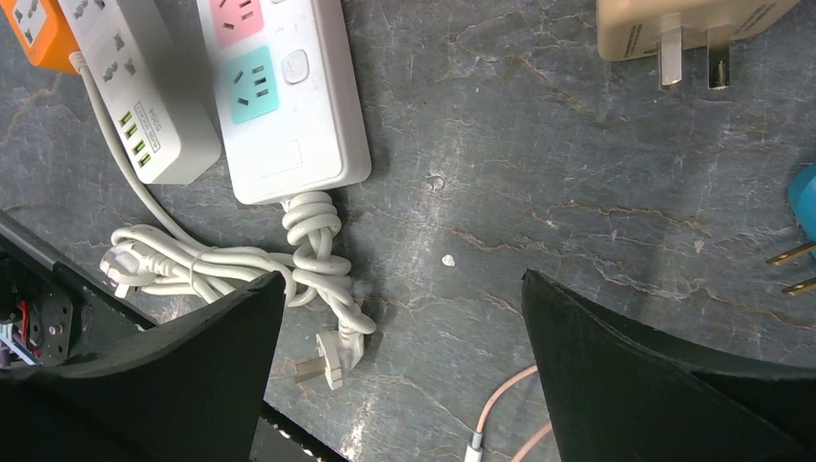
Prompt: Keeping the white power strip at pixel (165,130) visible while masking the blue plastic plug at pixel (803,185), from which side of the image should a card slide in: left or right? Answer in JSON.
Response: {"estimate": "right"}

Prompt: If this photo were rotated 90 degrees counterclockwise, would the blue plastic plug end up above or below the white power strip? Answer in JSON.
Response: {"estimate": "above"}

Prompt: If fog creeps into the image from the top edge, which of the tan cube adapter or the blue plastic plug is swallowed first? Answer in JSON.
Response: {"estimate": "the tan cube adapter"}

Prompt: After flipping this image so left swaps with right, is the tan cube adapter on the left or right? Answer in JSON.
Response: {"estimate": "left"}

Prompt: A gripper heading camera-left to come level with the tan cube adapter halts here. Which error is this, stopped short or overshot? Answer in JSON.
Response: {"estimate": "overshot"}

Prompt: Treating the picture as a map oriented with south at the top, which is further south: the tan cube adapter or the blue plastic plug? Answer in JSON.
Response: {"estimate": "the tan cube adapter"}

